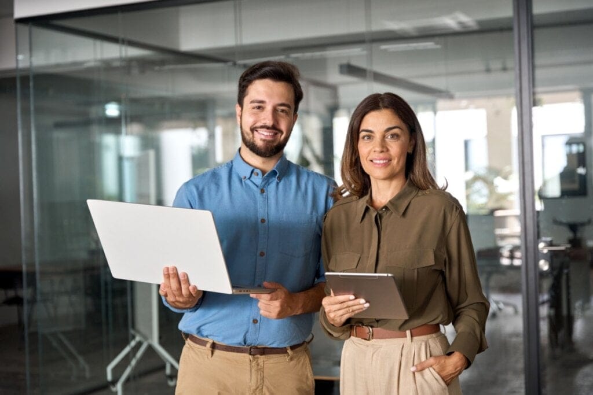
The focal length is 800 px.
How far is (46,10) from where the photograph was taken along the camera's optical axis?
5082 millimetres

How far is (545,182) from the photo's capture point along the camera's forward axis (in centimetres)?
406

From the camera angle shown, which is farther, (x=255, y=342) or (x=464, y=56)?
(x=464, y=56)

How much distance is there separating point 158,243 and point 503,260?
245 centimetres

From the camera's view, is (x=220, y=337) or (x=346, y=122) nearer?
(x=220, y=337)

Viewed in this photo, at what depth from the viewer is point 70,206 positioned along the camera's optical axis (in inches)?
203

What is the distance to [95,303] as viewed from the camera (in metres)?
5.08

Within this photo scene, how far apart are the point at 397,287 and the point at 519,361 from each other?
2.42 meters

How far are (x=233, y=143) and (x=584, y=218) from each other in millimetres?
1947

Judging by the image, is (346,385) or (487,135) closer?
(346,385)

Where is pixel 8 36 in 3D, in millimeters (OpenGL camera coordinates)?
(-2141, 1199, -5965)

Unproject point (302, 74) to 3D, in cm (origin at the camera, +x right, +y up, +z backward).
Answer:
(3, 68, -443)

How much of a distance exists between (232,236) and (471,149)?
2063 mm

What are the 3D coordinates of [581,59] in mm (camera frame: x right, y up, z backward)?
(1417, 689, -3988)

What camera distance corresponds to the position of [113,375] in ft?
16.5

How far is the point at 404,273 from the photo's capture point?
2143mm

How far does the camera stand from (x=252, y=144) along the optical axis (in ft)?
7.84

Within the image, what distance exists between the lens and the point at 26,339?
208 inches

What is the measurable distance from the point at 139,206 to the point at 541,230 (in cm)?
260

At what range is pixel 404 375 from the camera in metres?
2.12

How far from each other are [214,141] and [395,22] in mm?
1237
